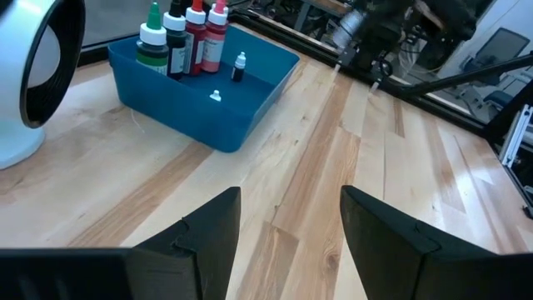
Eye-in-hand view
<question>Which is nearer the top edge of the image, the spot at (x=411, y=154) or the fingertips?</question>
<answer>The spot at (x=411, y=154).</answer>
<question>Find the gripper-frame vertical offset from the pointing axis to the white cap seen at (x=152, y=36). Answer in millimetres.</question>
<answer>Up: 75 mm.</answer>
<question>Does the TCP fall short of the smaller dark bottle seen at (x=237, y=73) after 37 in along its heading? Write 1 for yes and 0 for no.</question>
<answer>0</answer>
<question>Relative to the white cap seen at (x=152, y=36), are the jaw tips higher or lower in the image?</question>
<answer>Lower.</answer>
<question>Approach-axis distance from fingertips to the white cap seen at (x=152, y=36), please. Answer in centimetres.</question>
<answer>22.3 cm.</answer>
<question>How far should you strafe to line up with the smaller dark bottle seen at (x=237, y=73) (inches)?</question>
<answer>Left: 2.6 in.</answer>
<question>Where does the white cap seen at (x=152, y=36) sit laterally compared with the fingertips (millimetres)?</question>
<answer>Left: 138 mm.</answer>
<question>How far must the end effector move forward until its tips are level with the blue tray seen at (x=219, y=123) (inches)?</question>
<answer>7.7 in.</answer>
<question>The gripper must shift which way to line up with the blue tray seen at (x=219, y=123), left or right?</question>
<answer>Left.</answer>
